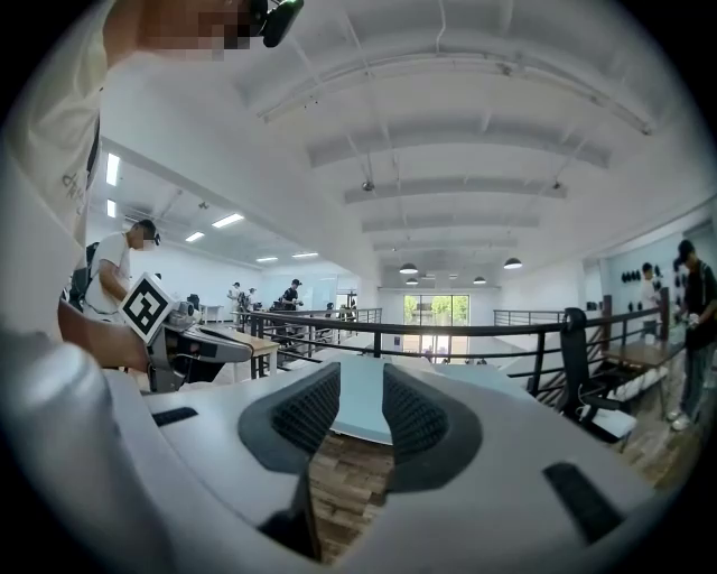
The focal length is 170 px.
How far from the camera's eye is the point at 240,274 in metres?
5.76

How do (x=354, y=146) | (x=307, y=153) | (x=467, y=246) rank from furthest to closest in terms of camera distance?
1. (x=467, y=246)
2. (x=307, y=153)
3. (x=354, y=146)

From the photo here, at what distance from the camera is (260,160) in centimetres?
168.8

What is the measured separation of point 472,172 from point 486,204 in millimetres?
1307

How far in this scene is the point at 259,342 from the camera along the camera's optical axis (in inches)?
58.48

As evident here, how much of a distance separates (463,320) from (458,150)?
5.30 m

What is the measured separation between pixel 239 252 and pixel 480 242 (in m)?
8.60

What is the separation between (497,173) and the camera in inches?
99.15

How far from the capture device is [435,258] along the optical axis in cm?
618.6

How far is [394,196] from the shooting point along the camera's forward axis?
3.56 m

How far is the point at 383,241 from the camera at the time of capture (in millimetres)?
6119

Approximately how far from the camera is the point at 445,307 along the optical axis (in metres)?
5.81

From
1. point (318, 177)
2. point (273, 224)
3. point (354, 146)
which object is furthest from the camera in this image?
point (318, 177)

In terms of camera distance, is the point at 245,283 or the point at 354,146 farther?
the point at 245,283

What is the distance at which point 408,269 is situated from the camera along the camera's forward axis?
4630 millimetres

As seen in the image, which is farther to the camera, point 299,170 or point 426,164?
point 426,164

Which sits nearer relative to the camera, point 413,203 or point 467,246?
point 413,203

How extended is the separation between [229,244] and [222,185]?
5.19m

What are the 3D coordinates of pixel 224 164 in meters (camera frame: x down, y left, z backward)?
(-1.280, 1.444, -1.279)

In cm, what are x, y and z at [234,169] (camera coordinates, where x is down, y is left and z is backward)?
(-127.5, 139.6, -140.6)

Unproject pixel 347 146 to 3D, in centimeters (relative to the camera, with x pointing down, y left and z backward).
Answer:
(-228.7, 21.5, -234.1)

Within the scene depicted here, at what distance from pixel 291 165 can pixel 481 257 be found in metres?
6.55

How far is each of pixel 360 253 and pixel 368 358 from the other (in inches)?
168.34
